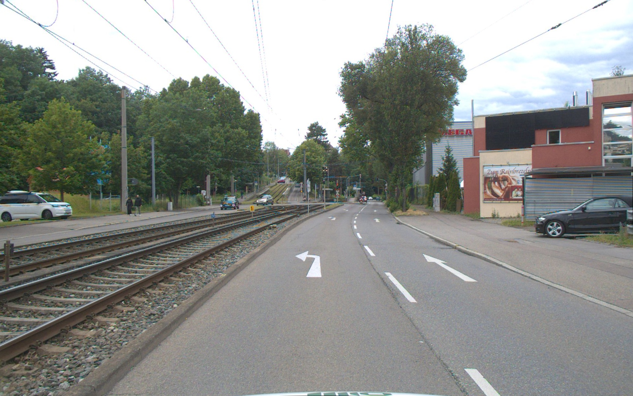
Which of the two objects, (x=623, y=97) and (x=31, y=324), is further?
(x=623, y=97)

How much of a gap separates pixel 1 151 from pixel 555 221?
2744 centimetres

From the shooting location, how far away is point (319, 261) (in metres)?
12.4

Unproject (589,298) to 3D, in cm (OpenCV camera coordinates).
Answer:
(424, 156, 842)

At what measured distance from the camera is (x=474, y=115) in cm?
3982

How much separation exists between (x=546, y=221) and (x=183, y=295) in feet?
49.9

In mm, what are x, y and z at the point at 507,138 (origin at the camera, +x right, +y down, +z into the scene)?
(13425, -3895, 38456)

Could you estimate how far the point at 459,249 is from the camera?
16.7 m

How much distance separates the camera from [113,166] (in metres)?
49.5

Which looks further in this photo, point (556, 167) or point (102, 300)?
point (556, 167)

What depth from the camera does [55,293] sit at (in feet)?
26.9

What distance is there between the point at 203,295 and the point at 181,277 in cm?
287

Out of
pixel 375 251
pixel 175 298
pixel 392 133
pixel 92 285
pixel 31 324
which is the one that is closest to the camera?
pixel 31 324

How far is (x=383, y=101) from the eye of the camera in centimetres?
4381

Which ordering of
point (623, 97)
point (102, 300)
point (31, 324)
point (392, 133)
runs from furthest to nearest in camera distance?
1. point (392, 133)
2. point (623, 97)
3. point (102, 300)
4. point (31, 324)

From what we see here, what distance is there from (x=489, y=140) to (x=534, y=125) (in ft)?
10.6

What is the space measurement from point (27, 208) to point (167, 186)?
23.8 meters

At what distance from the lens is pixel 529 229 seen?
881 inches

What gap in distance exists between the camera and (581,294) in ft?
29.2

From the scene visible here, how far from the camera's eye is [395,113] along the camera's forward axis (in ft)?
140

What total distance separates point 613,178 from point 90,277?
75.7 feet

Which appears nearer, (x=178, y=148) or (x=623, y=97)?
(x=623, y=97)

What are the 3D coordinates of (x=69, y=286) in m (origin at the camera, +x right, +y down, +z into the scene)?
(-4.26, 1.48, 8.99)
